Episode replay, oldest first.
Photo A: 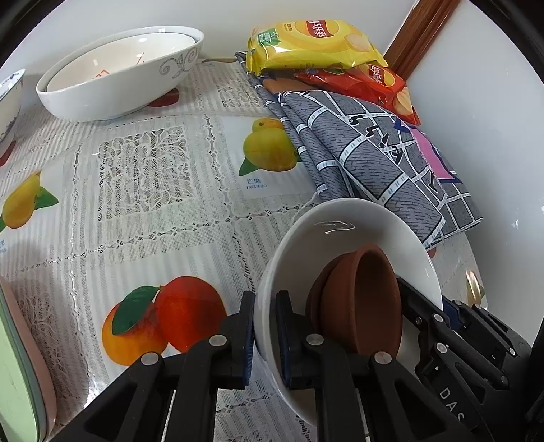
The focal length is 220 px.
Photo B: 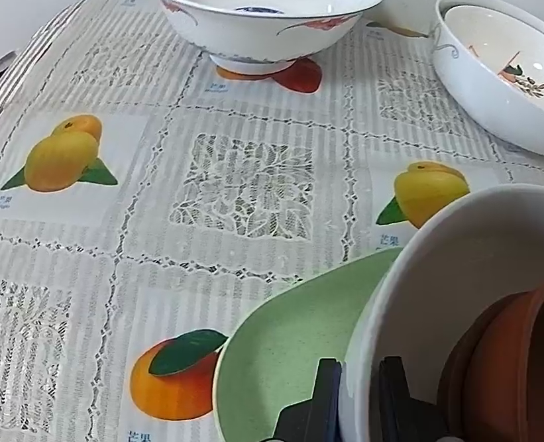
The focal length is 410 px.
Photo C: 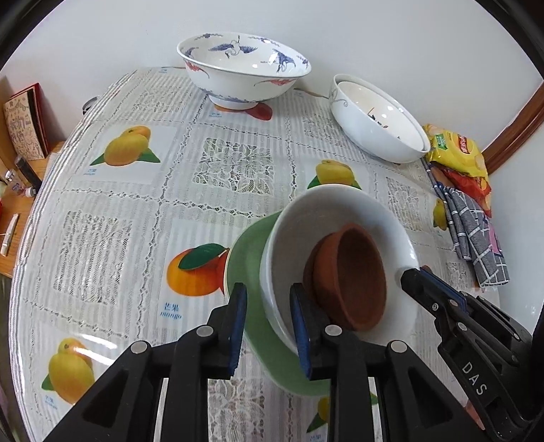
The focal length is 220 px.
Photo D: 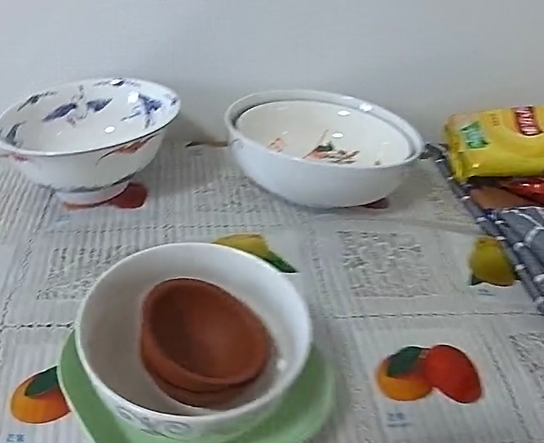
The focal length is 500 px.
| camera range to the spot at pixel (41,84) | 52.8 centimetres |
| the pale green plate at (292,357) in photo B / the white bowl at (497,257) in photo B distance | 9.9 centimetres |
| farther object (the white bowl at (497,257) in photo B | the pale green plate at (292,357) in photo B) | The pale green plate |
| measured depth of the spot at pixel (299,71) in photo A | 26.0 centimetres |
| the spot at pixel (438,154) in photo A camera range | 24.9 centimetres |
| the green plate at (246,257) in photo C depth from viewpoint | 14.0 centimetres |
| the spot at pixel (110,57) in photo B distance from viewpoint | 30.3 centimetres |
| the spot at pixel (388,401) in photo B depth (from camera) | 8.3 centimetres |
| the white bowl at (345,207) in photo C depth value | 15.0 centimetres |
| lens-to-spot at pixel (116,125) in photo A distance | 16.1 centimetres |
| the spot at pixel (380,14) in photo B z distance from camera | 37.4 centimetres |
